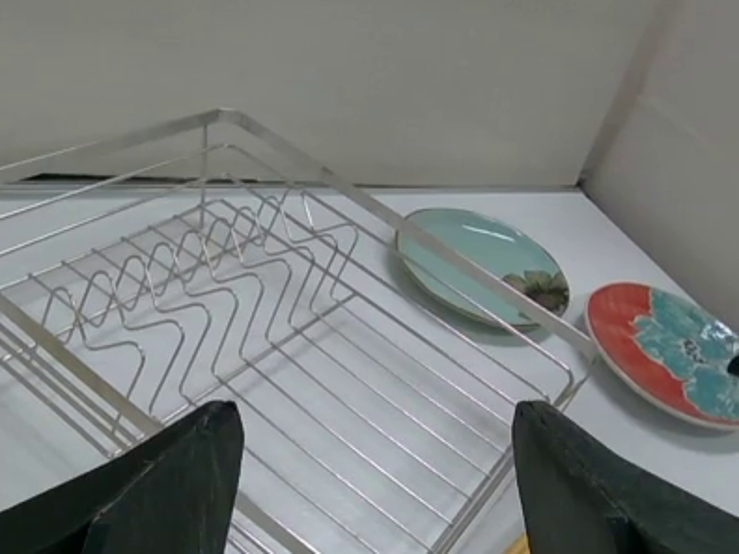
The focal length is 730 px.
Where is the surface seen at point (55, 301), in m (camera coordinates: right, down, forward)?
(-0.249, 0.020, 0.589)

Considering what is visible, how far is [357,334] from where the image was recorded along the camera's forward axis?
2.187 feet

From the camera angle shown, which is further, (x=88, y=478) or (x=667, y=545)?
(x=88, y=478)

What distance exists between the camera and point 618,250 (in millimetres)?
952

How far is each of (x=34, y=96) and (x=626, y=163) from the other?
2.527ft

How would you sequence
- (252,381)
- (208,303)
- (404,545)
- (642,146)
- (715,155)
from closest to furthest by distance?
(404,545) → (252,381) → (208,303) → (715,155) → (642,146)

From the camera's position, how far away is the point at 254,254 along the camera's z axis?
2.353 ft

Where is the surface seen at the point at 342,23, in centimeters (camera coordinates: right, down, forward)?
(-2.7, -25.7, 76.6)

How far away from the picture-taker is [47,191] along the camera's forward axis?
2.295 feet

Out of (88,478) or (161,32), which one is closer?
(88,478)

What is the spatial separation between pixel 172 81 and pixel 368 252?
25.3 cm

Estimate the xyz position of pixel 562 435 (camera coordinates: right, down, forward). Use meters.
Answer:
(0.031, 0.026, 0.115)

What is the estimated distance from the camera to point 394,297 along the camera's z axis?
727mm

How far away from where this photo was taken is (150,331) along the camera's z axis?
594 millimetres

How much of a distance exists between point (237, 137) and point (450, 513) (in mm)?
464

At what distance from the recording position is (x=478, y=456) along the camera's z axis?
1.925ft

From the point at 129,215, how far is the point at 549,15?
21.29 inches

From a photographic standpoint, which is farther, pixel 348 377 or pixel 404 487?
pixel 348 377

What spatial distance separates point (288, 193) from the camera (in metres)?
0.827

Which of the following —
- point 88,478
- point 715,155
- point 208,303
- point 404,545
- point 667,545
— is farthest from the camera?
point 715,155

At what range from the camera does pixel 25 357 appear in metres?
0.533

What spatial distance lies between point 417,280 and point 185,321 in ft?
0.791

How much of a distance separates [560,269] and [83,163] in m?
0.512
